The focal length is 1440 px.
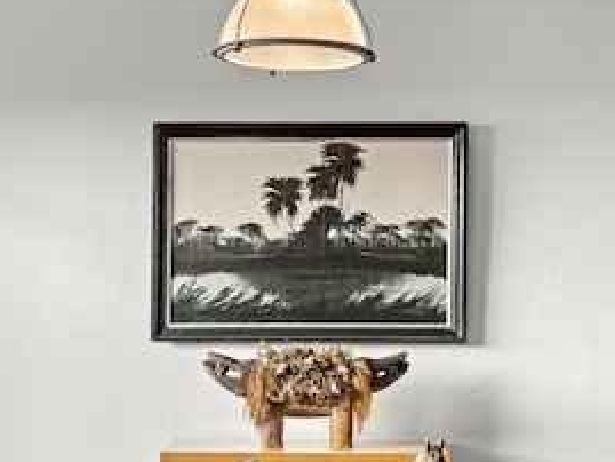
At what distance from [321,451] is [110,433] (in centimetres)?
84

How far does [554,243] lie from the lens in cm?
481

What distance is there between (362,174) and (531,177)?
562mm

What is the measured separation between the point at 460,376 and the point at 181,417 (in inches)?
37.1

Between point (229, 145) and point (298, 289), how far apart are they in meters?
0.53

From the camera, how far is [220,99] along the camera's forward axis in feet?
15.9

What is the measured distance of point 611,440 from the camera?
477cm

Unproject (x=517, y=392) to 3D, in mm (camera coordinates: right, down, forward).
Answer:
(699, 536, 4780)

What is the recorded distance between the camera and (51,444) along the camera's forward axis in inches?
189

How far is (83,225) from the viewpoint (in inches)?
191

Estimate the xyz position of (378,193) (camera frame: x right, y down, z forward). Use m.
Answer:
(0.24, -0.12, 4.81)

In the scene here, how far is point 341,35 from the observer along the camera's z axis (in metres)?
3.02

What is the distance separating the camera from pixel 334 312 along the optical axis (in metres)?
4.80

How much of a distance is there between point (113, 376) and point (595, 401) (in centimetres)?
161

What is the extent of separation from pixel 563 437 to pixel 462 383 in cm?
38

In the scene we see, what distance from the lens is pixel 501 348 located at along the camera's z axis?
15.7 ft

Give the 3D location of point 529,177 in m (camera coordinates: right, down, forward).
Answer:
(0.74, -0.18, 4.82)

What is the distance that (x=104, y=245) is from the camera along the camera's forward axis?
15.9 feet
